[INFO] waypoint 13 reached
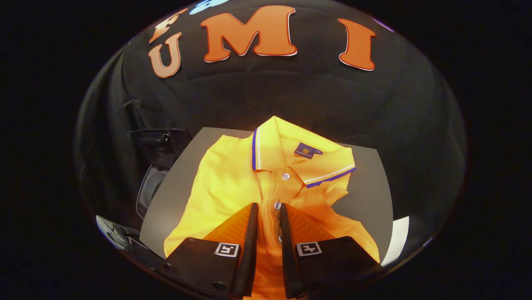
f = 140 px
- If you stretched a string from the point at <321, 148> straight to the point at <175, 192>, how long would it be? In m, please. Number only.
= 0.268
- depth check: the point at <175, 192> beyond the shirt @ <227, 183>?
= Yes
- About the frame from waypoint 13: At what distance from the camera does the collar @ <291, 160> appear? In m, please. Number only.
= 0.197
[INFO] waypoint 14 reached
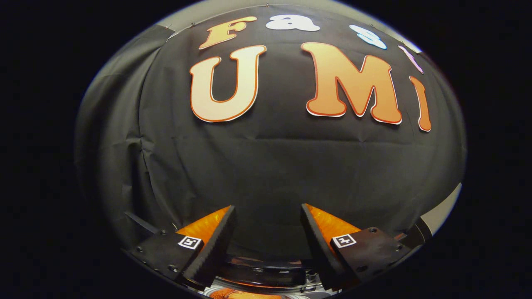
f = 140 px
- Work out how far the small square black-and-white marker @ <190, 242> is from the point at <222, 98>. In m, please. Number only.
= 0.383
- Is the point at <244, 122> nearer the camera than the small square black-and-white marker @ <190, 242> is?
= No
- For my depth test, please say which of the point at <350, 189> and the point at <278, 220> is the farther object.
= point at <278, 220>
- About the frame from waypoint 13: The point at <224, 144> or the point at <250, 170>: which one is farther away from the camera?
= point at <224, 144>
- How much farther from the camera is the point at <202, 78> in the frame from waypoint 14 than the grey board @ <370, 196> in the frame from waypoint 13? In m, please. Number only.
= 0.154
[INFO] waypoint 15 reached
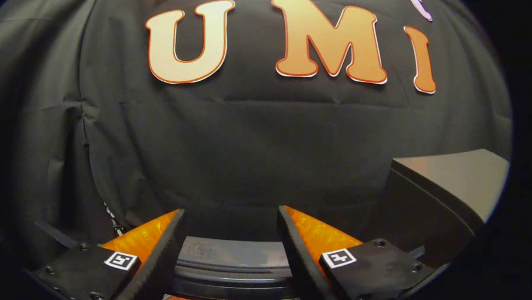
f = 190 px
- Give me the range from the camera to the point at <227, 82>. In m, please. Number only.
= 0.435
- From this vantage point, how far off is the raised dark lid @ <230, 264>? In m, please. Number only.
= 0.261
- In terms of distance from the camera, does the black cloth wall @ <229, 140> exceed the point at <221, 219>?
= No
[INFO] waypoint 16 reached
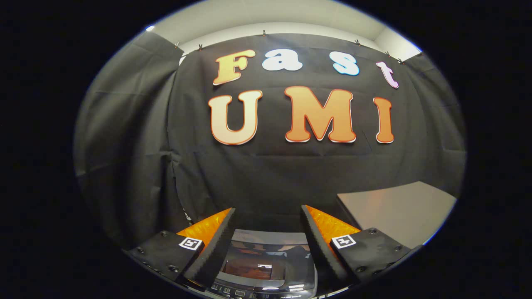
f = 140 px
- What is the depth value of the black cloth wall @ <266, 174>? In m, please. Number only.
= 0.596
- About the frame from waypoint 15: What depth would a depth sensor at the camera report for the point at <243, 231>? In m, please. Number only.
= 0.565
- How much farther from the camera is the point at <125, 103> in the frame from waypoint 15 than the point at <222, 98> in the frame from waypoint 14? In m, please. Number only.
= 0.116
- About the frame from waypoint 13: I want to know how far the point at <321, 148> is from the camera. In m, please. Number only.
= 0.218
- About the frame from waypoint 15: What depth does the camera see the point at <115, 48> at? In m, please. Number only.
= 0.387
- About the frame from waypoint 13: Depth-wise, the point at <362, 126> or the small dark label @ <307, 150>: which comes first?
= small dark label @ <307, 150>
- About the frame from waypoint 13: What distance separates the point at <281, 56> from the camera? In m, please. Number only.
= 0.383
